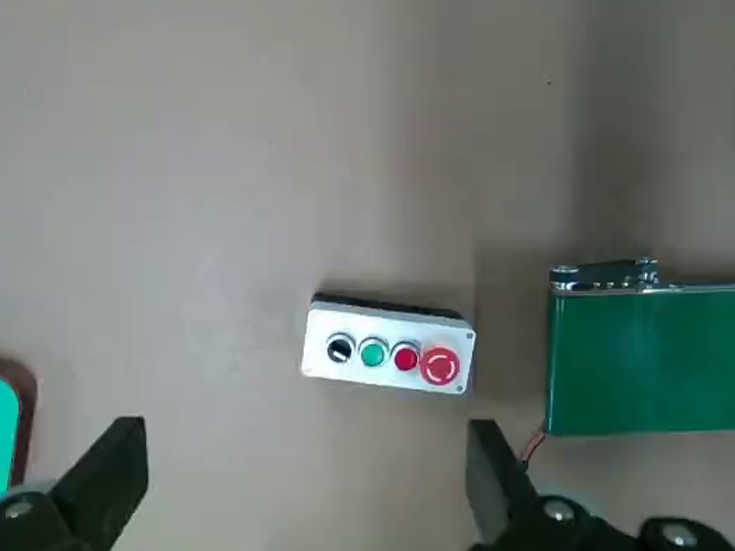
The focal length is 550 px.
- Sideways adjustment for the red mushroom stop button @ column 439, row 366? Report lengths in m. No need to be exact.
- Something like 0.10 meters to the right.
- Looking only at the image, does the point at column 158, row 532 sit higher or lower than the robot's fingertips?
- The point at column 158, row 532 is lower in the image.
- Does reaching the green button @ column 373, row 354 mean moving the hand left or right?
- right
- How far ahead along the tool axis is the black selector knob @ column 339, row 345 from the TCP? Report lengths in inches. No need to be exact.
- Estimated 15 inches.
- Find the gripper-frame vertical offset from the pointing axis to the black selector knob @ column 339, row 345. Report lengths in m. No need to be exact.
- Go 0.09 meters down.
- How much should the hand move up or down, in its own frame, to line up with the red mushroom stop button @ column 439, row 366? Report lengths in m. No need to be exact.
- Go 0.11 meters down.
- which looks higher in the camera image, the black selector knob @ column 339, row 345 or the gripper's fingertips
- The black selector knob @ column 339, row 345 is higher in the camera image.
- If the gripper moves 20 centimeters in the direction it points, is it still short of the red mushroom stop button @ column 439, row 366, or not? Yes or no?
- yes
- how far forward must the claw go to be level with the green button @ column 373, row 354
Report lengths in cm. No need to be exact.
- Close to 38 centimeters.
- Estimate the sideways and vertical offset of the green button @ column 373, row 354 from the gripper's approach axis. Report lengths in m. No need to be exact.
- It's 0.04 meters to the right and 0.10 meters down in the gripper's frame.
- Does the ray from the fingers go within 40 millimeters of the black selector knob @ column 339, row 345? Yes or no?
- no
